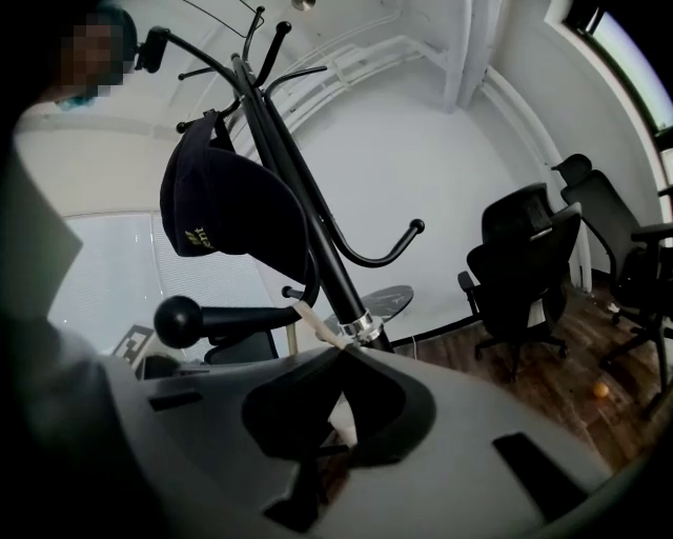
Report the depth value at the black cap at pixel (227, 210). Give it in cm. 10.7 centimetres
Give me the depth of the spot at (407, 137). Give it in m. 1.217 metres
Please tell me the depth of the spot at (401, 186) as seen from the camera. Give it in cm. 132.1 centimetres
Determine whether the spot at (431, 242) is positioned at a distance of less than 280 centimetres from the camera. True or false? true
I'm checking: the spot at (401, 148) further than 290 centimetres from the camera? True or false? false
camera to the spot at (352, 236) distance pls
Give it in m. 1.569 metres
